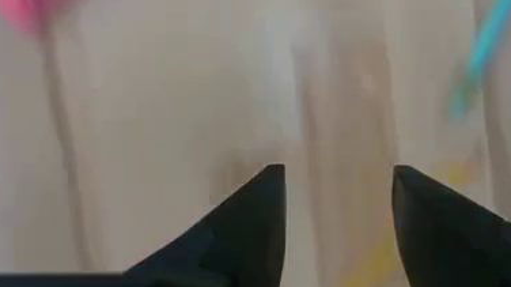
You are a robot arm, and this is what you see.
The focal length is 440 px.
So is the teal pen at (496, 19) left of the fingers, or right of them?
right
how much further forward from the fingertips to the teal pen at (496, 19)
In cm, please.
11.1
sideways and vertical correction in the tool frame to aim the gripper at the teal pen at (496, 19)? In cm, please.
8.2 right / 2.3 up
